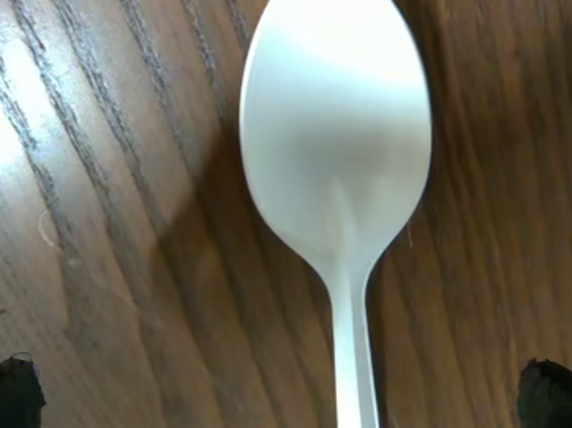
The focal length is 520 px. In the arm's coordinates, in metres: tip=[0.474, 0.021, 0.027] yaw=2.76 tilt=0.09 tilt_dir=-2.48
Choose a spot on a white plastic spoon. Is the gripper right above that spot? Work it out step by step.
White plastic spoon: pixel (335, 122)
Going straight down, the gripper lands at: (264, 289)
Offset right in the picture ≈ 0.014 m
Offset up in the picture ≈ 0.044 m
Picture right, in the arm's axes = (cos(yaw), sin(yaw)) = (cos(2.76), sin(2.76)) = (-0.928, 0.372)
Picture up, in the arm's axes = (-sin(yaw), cos(yaw)) = (-0.372, -0.928)
Move = offset right * picture right + offset up * picture up = 0.014 * (-0.928, 0.372) + 0.044 * (-0.372, -0.928) = (-0.029, -0.036) m
Goal = tip + move = (0.474, 0.021) + (-0.029, -0.036) = (0.445, -0.015) m
Distance to move = sqrt((-0.029)^2 + (-0.036)^2) = 0.046 m
Lined up (within 0.02 m)? 0.046 >= 0.02, so no
